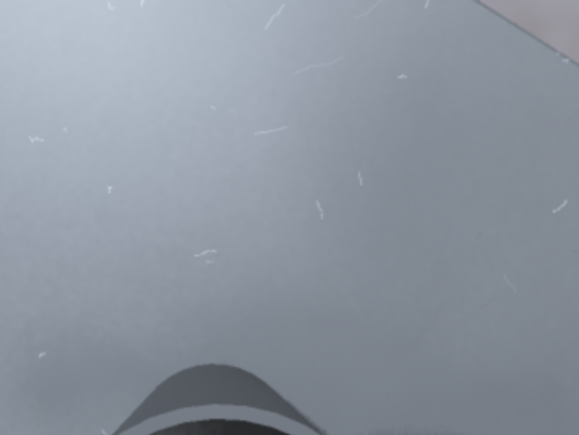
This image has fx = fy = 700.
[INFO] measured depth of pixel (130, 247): 9 inches
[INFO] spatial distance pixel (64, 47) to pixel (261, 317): 4 inches
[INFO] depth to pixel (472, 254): 10 inches
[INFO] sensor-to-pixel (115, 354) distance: 9 inches
